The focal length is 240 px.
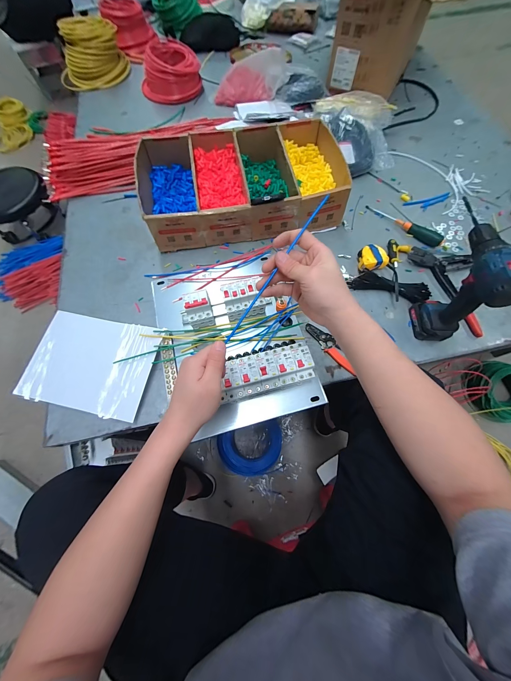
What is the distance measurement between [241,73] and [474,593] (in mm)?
1467

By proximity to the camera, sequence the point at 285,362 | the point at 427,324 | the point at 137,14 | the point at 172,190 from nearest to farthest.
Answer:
the point at 285,362, the point at 427,324, the point at 172,190, the point at 137,14

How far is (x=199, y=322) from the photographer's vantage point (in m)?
0.54

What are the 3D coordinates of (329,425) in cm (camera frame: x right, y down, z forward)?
(25.8, 29.5, 84.1)

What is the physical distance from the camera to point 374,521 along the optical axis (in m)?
0.38

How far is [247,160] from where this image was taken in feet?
2.48

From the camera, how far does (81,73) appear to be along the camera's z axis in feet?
3.40

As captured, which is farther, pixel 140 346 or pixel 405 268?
pixel 405 268

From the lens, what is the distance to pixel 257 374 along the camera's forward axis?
0.46m

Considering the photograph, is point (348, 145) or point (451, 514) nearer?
point (451, 514)

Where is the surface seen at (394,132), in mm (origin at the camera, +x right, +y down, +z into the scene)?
(510, -765, 890)

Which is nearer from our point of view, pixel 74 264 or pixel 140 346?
pixel 140 346

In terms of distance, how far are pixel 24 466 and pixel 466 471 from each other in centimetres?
127.5

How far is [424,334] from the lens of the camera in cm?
55.3

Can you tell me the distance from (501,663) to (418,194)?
977mm

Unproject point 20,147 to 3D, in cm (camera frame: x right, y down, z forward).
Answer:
(-151.9, -125.2, 156.5)

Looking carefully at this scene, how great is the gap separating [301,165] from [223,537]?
3.213 feet

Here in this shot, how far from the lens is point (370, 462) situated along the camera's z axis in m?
0.39

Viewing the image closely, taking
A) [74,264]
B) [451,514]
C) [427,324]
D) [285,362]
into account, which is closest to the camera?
[451,514]

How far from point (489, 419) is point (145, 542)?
118.5cm

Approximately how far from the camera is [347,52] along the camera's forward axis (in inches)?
33.62

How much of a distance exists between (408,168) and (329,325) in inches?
32.72

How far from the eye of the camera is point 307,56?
45.51 inches
